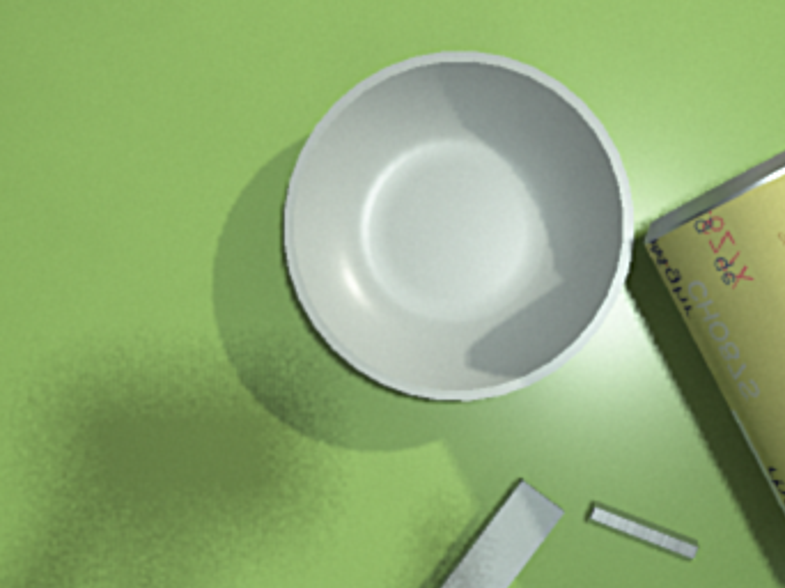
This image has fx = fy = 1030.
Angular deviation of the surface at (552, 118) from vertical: 44 deg
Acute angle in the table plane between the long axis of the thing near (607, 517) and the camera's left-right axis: 21 deg
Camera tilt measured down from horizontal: 86 deg
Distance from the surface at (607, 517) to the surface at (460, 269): 9.0 centimeters
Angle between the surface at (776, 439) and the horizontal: 66 deg
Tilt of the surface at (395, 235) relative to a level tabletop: 0 deg
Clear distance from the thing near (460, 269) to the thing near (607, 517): 4.6 centimeters
